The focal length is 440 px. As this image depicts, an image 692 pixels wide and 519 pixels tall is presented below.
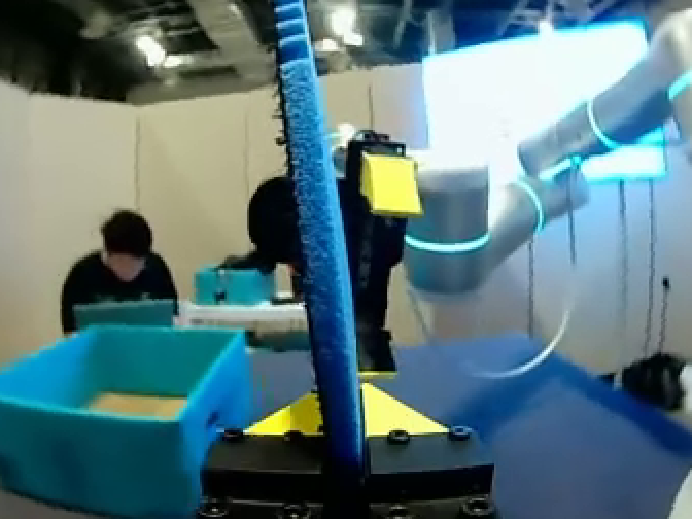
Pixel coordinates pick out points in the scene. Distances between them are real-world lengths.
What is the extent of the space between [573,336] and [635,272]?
0.53 meters

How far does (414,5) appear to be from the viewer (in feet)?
16.89

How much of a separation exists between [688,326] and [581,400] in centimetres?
222.9

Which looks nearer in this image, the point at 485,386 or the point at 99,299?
the point at 485,386

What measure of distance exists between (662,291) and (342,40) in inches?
208.33

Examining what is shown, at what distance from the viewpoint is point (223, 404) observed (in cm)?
54.8

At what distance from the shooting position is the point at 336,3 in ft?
16.18

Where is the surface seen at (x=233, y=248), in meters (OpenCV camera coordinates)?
(-0.674, -0.062, 2.563)

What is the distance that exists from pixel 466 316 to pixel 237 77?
17.833ft

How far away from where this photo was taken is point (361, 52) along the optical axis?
5.84 meters

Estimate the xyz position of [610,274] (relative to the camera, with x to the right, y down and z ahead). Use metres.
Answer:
(1.456, 0.114, 2.090)

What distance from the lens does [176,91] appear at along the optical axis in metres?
6.20

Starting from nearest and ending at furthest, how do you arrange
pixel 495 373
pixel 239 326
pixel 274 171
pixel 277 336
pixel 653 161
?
pixel 495 373, pixel 653 161, pixel 239 326, pixel 277 336, pixel 274 171

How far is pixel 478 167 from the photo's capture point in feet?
1.41

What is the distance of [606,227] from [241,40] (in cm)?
536.8

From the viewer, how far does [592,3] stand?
178.63 inches

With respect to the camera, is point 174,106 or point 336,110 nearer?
point 336,110

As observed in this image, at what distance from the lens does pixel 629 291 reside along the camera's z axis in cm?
212.3

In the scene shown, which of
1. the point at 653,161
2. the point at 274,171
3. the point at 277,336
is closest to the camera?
the point at 653,161

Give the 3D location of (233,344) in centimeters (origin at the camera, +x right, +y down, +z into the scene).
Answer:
(-17.4, 13.5, 65.5)

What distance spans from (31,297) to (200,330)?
1.97 metres

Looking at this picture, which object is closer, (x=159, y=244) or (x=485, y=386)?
(x=485, y=386)

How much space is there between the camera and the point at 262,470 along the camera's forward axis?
7.1cm
